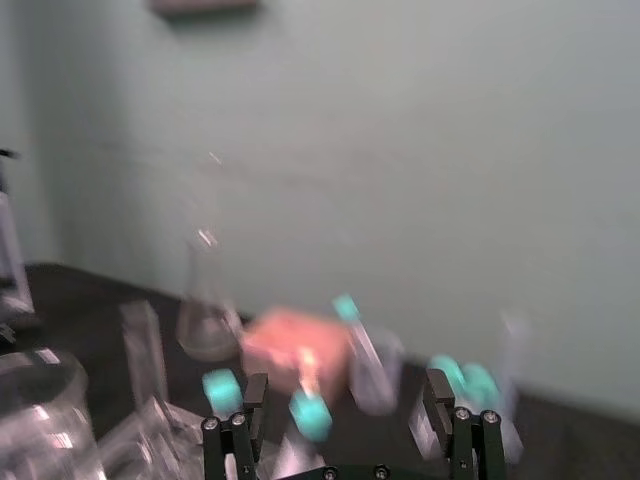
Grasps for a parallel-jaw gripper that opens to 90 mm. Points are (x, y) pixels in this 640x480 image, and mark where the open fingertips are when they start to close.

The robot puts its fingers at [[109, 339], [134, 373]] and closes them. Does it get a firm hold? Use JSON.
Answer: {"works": false, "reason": "slips"}

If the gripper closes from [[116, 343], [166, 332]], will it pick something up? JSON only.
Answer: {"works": true}

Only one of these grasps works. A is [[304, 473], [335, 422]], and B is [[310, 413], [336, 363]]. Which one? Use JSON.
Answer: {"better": "A", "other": "misses"}

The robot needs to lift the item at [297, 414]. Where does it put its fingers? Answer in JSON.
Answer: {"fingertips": [[276, 439], [343, 442]]}

